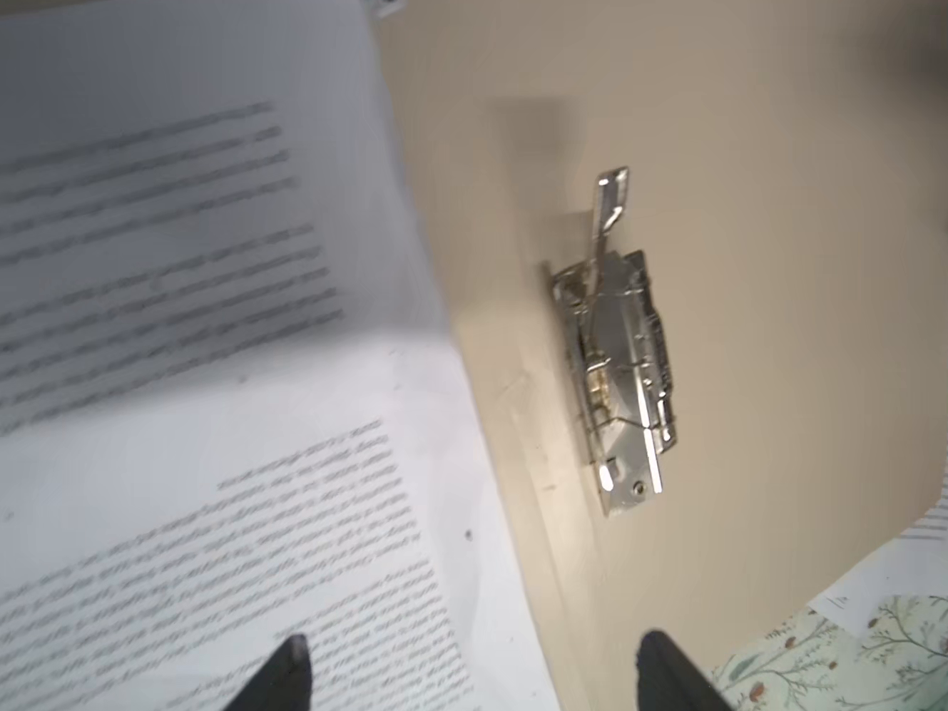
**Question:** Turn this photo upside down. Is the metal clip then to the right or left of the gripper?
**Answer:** Left.

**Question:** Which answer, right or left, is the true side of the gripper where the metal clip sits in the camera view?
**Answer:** Right.

